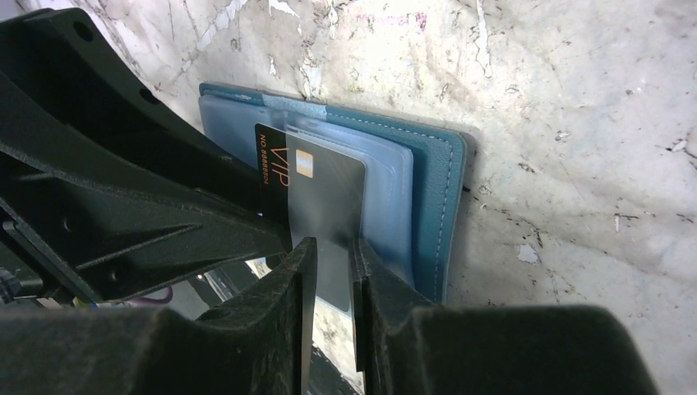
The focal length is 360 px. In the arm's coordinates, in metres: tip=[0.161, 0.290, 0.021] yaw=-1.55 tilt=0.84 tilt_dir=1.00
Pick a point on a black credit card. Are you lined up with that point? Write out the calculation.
Black credit card: pixel (311, 177)
Going straight down, the gripper lands at: (342, 239)
Error right in the picture ~ -0.014 m
Error up in the picture ~ 0.025 m
Picture right, in the arm's axes = (cos(yaw), sin(yaw)) = (cos(-1.55), sin(-1.55)) = (0.021, -1.000)
Picture up, in the arm's axes = (-sin(yaw), cos(yaw)) = (1.000, 0.021)
Move = error right * picture right + error up * picture up = -0.014 * (0.021, -1.000) + 0.025 * (1.000, 0.021) = (0.025, 0.015) m
Goal = tip + move = (0.161, 0.290) + (0.025, 0.015) = (0.186, 0.305) m
Length of the move = sqrt(0.025**2 + 0.015**2) = 0.029 m
Lined up (within 0.02 m)? 0.029 >= 0.02, so no
